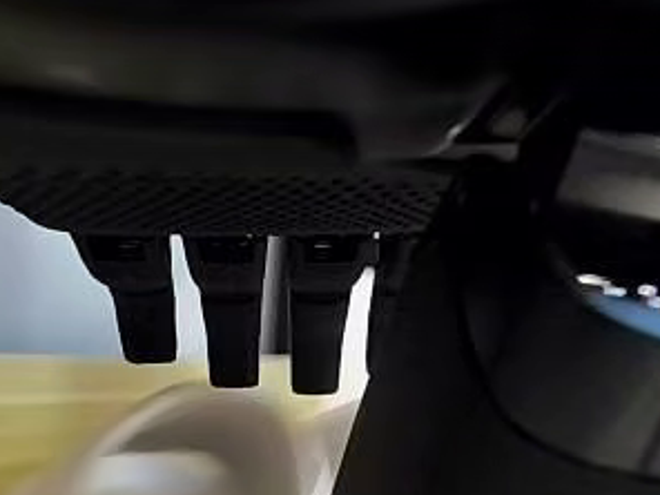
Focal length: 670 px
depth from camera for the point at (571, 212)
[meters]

About 0.058m.

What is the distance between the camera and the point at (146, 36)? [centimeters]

About 5.5cm.

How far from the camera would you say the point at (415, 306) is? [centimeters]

About 6.4cm.

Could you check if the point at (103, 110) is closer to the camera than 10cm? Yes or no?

Yes.

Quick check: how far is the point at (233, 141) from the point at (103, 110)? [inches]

About 0.4in.

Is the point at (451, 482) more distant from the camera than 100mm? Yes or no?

No.

